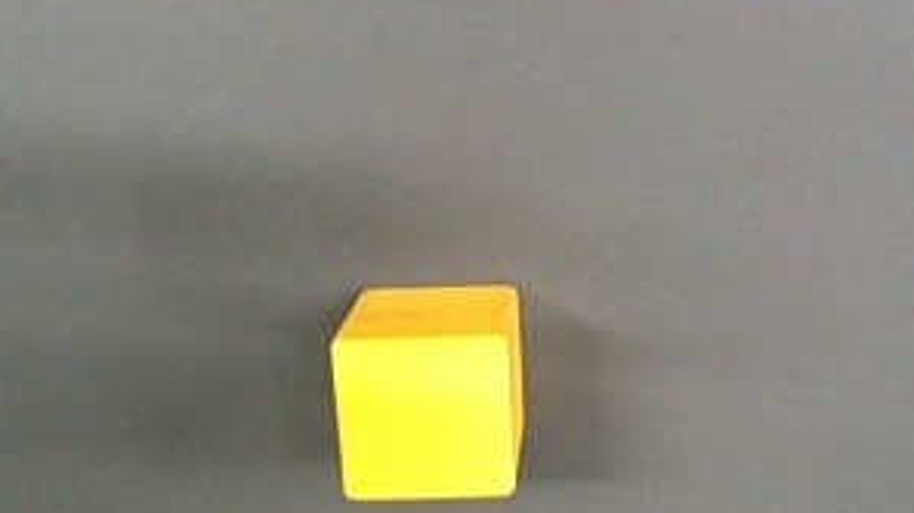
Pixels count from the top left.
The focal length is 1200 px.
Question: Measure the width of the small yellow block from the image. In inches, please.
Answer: Maybe 2.1 inches.

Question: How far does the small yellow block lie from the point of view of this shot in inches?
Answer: It's 13.2 inches away.

